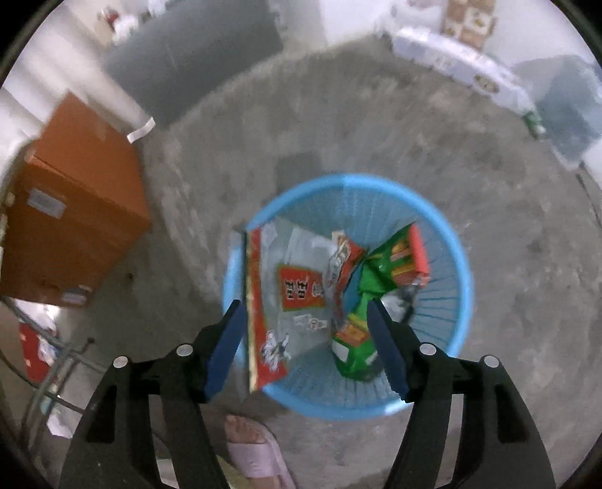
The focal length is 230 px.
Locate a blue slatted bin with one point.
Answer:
(457, 260)

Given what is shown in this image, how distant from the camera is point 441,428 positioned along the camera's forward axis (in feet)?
0.13
